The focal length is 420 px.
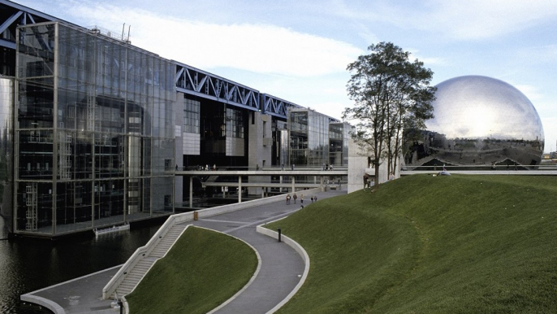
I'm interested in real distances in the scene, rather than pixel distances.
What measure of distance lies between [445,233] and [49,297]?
84.5 ft

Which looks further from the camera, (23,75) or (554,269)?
(23,75)

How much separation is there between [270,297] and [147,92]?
156ft

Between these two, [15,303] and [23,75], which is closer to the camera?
[15,303]

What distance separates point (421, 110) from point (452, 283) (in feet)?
87.5

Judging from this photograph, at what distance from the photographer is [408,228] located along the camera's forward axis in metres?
24.0

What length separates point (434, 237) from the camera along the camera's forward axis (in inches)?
846

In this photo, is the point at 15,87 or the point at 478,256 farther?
the point at 15,87

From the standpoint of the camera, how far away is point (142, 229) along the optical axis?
5494 centimetres

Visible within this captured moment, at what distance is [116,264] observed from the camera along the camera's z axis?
36562 millimetres

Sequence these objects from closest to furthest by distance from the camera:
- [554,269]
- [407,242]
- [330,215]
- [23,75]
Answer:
[554,269] → [407,242] → [330,215] → [23,75]

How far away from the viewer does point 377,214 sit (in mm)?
29266

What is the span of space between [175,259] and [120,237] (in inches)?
710

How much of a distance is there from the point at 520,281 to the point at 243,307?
40.9ft

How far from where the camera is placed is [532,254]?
1285 centimetres

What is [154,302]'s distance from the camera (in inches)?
1103

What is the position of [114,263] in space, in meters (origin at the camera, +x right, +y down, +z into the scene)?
(-14.46, 9.32, 37.09)

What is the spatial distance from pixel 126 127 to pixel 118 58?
9108 mm

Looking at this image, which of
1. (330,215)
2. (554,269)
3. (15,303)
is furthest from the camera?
(330,215)

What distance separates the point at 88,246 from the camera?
144 ft

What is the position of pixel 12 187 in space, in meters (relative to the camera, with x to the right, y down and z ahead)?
(-30.64, 3.51, 48.59)

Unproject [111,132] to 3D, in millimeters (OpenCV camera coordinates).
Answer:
(-21771, -3231, 55031)

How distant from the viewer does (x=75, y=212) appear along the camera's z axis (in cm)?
4928
